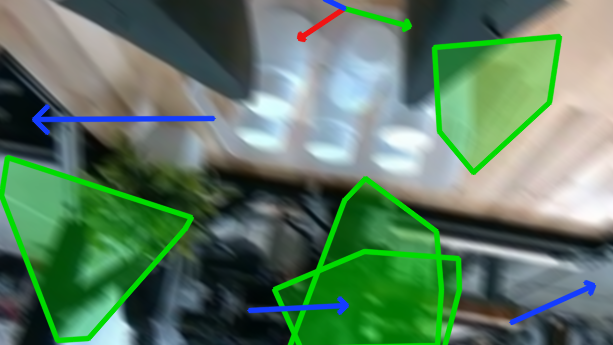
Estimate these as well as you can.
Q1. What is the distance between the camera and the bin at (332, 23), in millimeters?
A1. The camera depth at the bin at (332, 23) is 395 mm.

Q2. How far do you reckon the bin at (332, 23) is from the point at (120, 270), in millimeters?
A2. The distance from the bin at (332, 23) to the point at (120, 270) is 504 mm.

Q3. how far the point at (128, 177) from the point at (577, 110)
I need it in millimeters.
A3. Measured in 3D, the distance from the point at (128, 177) to the point at (577, 110) is 482 mm.

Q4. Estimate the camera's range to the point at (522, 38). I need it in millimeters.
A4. The point at (522, 38) is at a depth of 378 mm.

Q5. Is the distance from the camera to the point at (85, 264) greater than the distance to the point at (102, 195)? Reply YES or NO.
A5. YES.

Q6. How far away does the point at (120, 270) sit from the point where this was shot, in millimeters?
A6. Along the camera's viewing axis, the point at (120, 270) is 746 mm out.

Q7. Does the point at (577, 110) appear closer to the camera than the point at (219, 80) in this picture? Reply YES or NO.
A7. NO.

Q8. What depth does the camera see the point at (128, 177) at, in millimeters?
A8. In this image, the depth of the point at (128, 177) is roughly 629 mm.

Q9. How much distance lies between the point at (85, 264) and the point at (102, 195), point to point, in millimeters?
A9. In the real scene, the point at (85, 264) and the point at (102, 195) are separated by 178 mm, point to point.

